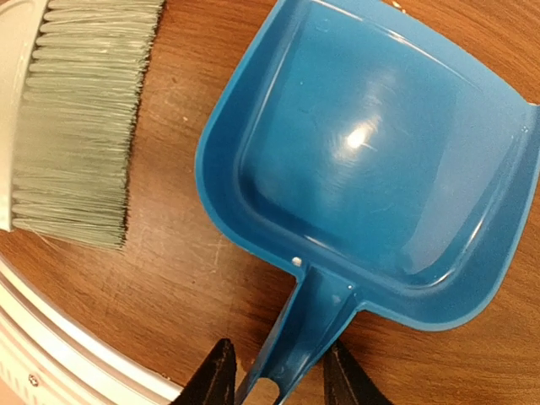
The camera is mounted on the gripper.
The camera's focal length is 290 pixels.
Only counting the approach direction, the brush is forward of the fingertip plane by three inches.
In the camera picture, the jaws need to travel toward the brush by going up.
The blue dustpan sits three inches from the gripper's fingertips.
